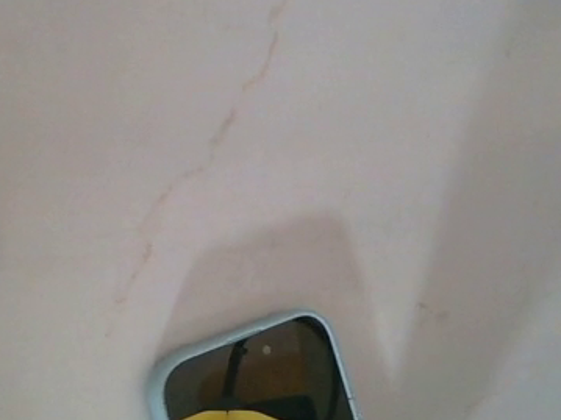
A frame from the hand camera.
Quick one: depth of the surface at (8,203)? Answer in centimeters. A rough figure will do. 19 cm
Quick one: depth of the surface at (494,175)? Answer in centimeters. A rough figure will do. 32 cm
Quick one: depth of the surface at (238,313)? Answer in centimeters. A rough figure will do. 23 cm
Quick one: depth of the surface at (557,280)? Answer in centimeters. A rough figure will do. 33 cm
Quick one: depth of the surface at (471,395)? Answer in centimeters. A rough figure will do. 28 cm
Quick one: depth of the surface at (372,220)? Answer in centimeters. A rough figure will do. 27 cm
